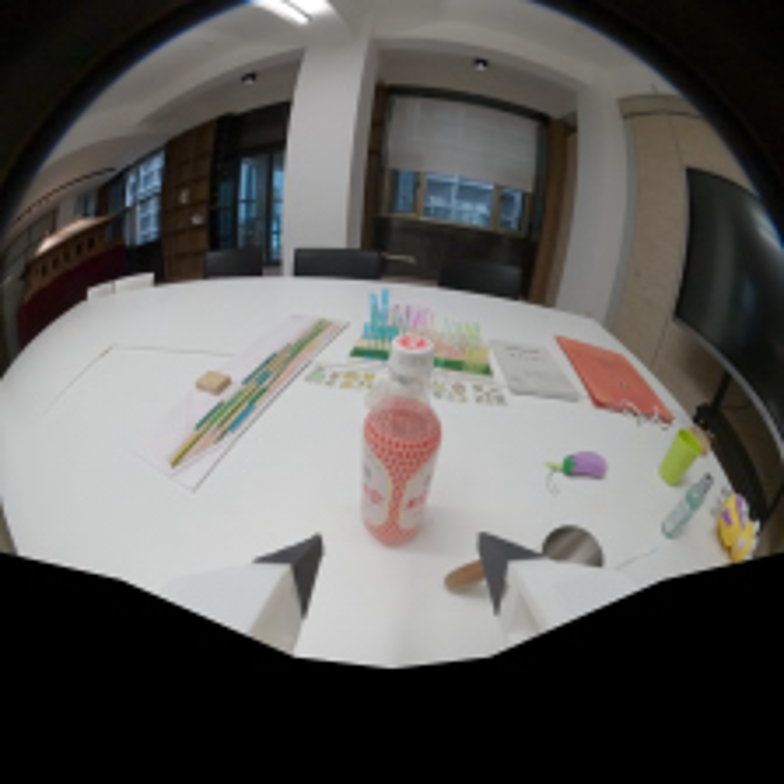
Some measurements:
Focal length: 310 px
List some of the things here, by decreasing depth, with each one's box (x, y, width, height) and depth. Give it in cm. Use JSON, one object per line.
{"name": "black chair", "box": [203, 248, 63, 32], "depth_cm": 165.1}
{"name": "black chair", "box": [438, 262, 84, 39], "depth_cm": 156.1}
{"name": "black chair", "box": [294, 248, 91, 32], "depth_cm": 148.6}
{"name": "orange notebook", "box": [556, 336, 116, 88], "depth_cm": 65.7}
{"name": "gray booklet", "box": [490, 340, 91, 62], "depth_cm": 64.8}
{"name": "sticker sheet", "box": [304, 364, 74, 28], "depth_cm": 58.0}
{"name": "sticker sheet", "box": [472, 385, 36, 21], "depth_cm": 57.3}
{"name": "sticker sheet", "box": [430, 378, 39, 24], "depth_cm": 57.1}
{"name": "beige eraser block", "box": [196, 371, 35, 25], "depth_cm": 50.0}
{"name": "purple eggplant toy", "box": [546, 452, 63, 28], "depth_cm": 38.6}
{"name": "pink drink bottle", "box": [364, 336, 77, 210], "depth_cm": 22.1}

